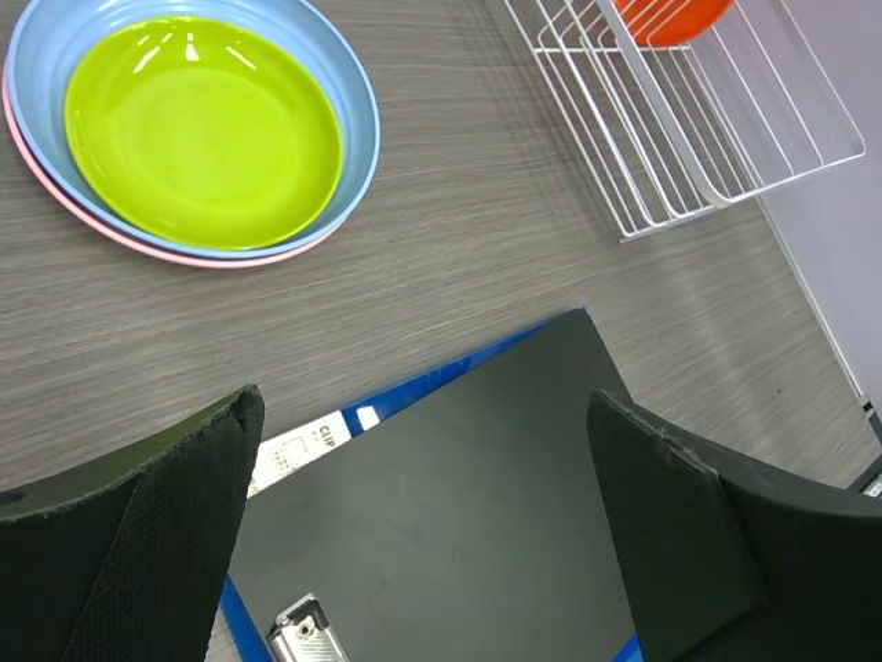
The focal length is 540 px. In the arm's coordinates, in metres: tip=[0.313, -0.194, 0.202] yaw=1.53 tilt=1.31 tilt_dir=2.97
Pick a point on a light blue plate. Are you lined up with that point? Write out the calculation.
Light blue plate: at (57, 31)
Where the gripper would land if it went straight down: (294, 480)
Error right in the picture ≈ -0.159 m
Error up in the picture ≈ 0.230 m
Picture right, in the arm's axes = (cos(yaw), sin(yaw)) = (cos(1.53), sin(1.53)) = (0.041, 0.999)
Picture up, in the arm's axes = (-sin(yaw), cos(yaw)) = (-0.999, 0.041)
Move = error right · picture right + error up · picture up = -0.159 · (0.041, 0.999) + 0.230 · (-0.999, 0.041) = (-0.236, -0.149) m
New position = tip + move = (0.313, -0.194) + (-0.236, -0.149) = (0.077, -0.343) m
Length of the move = √((-0.236)² + (-0.149)²) = 0.279 m
Lined up (within 0.02 m)? 0.279 ≥ 0.02, so no
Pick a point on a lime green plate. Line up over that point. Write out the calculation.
Lime green plate: at (203, 131)
Where the gripper would land if it went straight down: (294, 480)
Error right in the picture ≈ -0.078 m
Error up in the picture ≈ 0.200 m
Picture right, in the arm's axes = (cos(yaw), sin(yaw)) = (cos(1.53), sin(1.53)) = (0.041, 0.999)
Picture up, in the arm's axes = (-sin(yaw), cos(yaw)) = (-0.999, 0.041)
Move = error right · picture right + error up · picture up = -0.078 · (0.041, 0.999) + 0.200 · (-0.999, 0.041) = (-0.203, -0.070) m
New position = tip + move = (0.313, -0.194) + (-0.203, -0.070) = (0.110, -0.264) m
Length of the move = √((-0.203)² + (-0.070)²) = 0.215 m
Lined up before moving (within 0.02 m)? 0.215 ≥ 0.02, so no
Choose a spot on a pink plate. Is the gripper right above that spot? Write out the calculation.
Pink plate: at (42, 175)
Where the gripper would land if it went straight down: (294, 480)
Error right in the picture ≈ -0.144 m
Error up in the picture ≈ 0.137 m
Picture right, in the arm's axes = (cos(yaw), sin(yaw)) = (cos(1.53), sin(1.53)) = (0.041, 0.999)
Picture up, in the arm's axes = (-sin(yaw), cos(yaw)) = (-0.999, 0.041)
Move = error right · picture right + error up · picture up = -0.144 · (0.041, 0.999) + 0.137 · (-0.999, 0.041) = (-0.143, -0.138) m
New position = tip + move = (0.313, -0.194) + (-0.143, -0.138) = (0.170, -0.332) m
Length of the move = √((-0.143)² + (-0.138)²) = 0.199 m
Lined up (within 0.02 m)? 0.199 ≥ 0.02, so no
